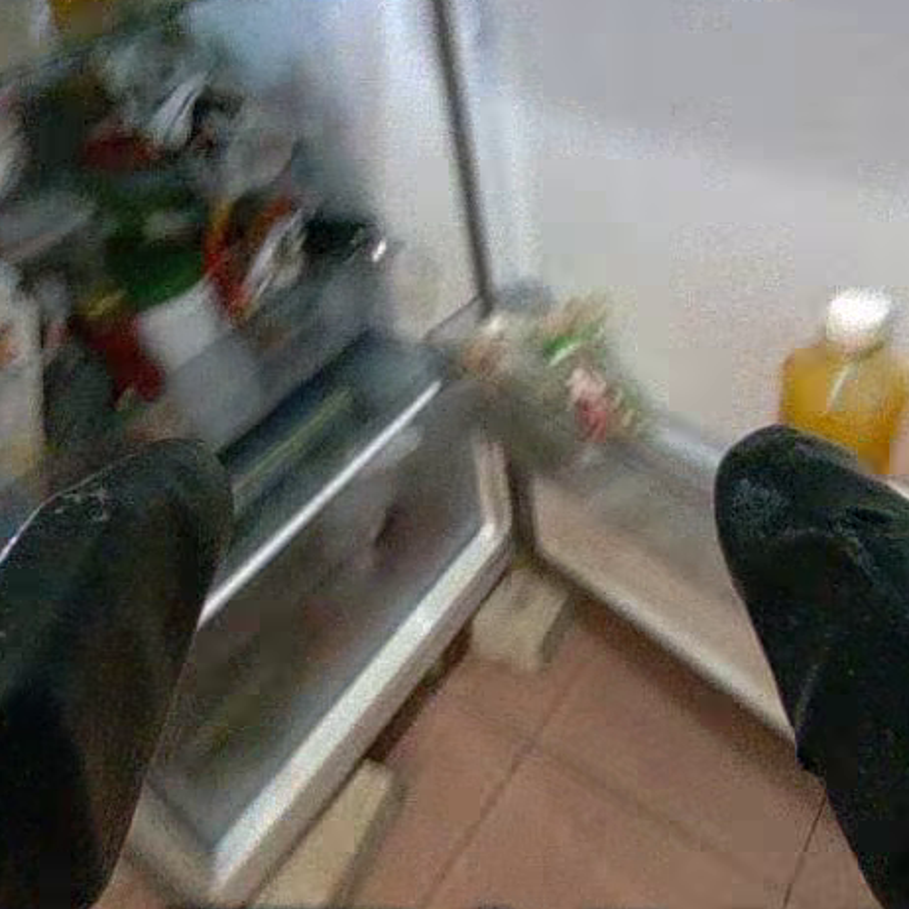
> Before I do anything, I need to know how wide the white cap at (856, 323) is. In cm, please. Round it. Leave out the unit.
3
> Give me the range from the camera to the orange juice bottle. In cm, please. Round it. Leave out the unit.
42
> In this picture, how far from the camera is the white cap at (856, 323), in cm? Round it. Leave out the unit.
40
